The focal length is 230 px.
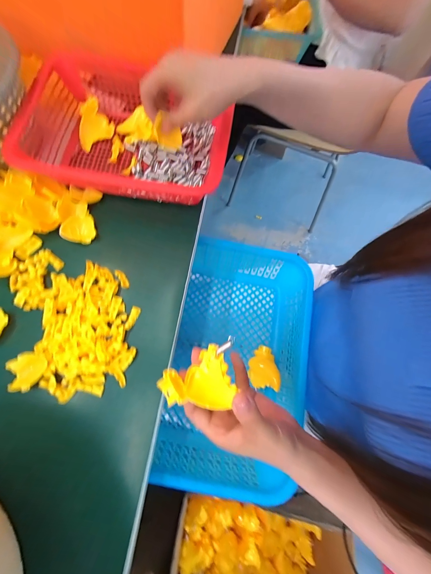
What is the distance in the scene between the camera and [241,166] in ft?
4.59

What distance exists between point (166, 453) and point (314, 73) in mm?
541

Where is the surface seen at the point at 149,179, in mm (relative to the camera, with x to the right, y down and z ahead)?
(-104, -170, 366)

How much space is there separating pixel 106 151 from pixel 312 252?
104.8 cm

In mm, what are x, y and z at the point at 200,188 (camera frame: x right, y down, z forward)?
(-18, -125, 296)

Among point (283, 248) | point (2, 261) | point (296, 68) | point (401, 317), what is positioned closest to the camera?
point (401, 317)

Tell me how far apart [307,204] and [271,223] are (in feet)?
1.41

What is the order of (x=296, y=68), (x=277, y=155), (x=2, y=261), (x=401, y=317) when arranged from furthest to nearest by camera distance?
(x=277, y=155) > (x=2, y=261) > (x=296, y=68) > (x=401, y=317)

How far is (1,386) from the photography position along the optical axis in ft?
1.16

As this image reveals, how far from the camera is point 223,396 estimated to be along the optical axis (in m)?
0.21

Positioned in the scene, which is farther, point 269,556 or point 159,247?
point 269,556

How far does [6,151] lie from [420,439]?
51.0 cm

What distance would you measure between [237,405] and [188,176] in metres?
0.34

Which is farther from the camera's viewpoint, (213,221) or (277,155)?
(277,155)

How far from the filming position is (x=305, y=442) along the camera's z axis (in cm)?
23.7

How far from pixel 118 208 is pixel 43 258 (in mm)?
133

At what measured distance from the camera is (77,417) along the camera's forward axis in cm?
39.7

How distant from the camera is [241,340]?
43.0 centimetres

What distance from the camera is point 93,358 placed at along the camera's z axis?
0.28 m

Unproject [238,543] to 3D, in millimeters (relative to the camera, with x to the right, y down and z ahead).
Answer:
(63, 697, 631)

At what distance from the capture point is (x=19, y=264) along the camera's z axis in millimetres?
319

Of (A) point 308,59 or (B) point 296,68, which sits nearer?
(B) point 296,68

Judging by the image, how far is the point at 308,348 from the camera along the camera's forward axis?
0.37 m
